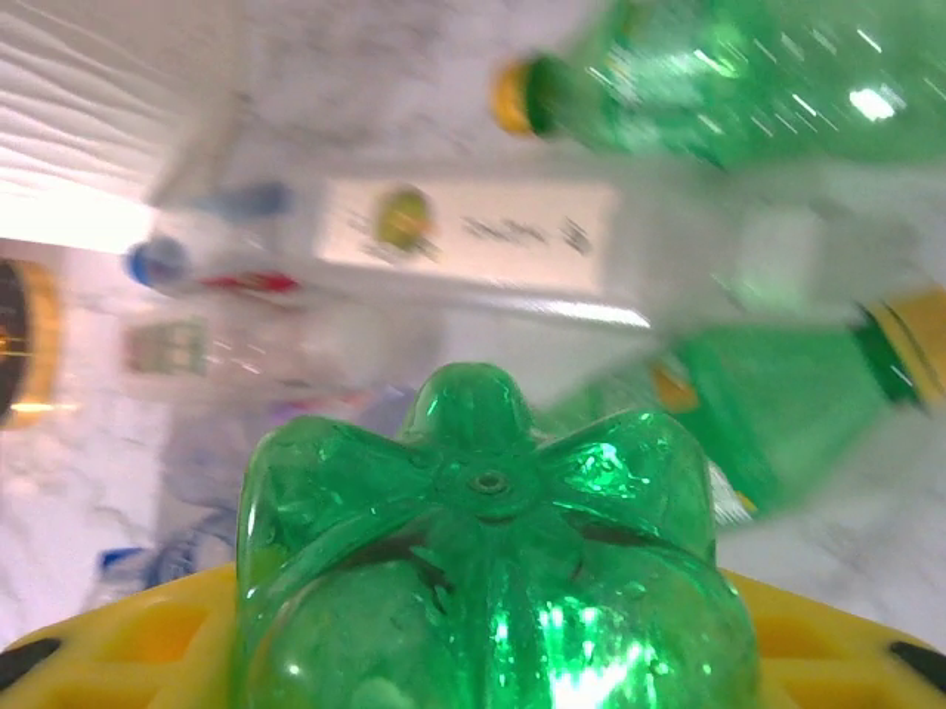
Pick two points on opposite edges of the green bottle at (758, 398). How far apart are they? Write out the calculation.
True span ~ 5.1 cm
Edge pixels: (729, 327), (800, 499)
Span in the image = sqrt((800 - 729)**2 + (499 - 327)**2) = 186 px
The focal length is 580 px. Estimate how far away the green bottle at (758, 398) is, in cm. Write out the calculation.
Distance = focal length * true span / span in the image = 580 * 5.1 / 186 = 15.9 cm
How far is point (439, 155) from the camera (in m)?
0.28
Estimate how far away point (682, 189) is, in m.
0.17
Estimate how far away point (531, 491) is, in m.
0.07
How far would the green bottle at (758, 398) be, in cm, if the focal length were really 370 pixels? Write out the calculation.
Distance = focal length * true span / span in the image = 370 * 5.1 / 186 = 10.1 cm
